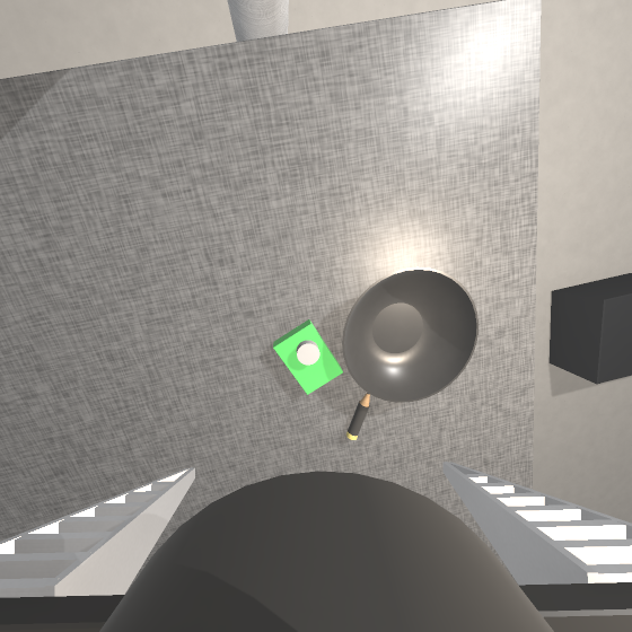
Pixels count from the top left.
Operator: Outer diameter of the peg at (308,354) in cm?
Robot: 3.1
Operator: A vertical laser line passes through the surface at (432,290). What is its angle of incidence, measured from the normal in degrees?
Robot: 44
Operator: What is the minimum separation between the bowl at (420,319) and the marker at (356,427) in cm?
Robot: 2.9
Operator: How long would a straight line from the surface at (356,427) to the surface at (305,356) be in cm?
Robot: 15.5
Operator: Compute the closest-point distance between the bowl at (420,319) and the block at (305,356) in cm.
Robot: 1.9
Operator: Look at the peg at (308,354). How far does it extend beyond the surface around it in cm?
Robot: 1.4
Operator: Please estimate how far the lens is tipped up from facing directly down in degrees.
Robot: 16
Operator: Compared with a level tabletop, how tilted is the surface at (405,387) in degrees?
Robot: 56
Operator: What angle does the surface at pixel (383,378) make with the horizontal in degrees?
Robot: 47
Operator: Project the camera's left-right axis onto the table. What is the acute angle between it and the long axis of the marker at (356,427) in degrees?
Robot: 72
